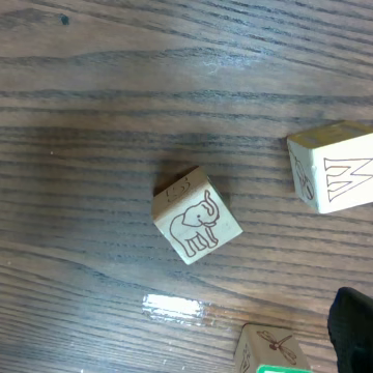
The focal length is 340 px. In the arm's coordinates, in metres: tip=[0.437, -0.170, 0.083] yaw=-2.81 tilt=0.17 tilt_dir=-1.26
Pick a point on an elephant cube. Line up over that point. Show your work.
Elephant cube: pixel (196, 215)
Where the gripper would land: (148, 215)
Gap right in the image ~ 0.021 m
Gap up in the image ~ 0.005 m
Image right, in the arm's axes = (cos(yaw), sin(yaw)) = (cos(-2.81), sin(-2.81)) = (-0.946, -0.326)
Image up, in the arm's axes = (-sin(yaw), cos(yaw)) = (0.326, -0.946)
Move = gap right * image right + gap up * image up = 0.021 * (-0.946, -0.326) + 0.005 * (0.326, -0.946) = (-0.018, -0.012) m
Target = tip + move = (0.437, -0.170) + (-0.018, -0.012) = (0.419, -0.182) m
Length of the move = sqrt((-0.018)**2 + (-0.012)**2) = 0.022 m
Lined up already (within 0.02 m)? 0.022 >= 0.02, so no
